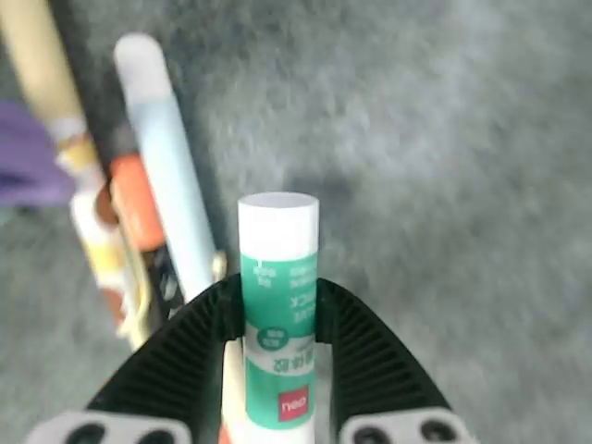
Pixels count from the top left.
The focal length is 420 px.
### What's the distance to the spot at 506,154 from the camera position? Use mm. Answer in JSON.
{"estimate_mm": 129}

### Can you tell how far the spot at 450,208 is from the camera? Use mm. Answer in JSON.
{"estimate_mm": 135}

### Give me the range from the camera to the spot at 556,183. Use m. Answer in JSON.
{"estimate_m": 0.133}

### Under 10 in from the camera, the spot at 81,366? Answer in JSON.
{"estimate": true}

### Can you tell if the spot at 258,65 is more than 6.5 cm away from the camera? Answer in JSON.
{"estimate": true}

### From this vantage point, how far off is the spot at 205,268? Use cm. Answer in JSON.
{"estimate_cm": 13.0}

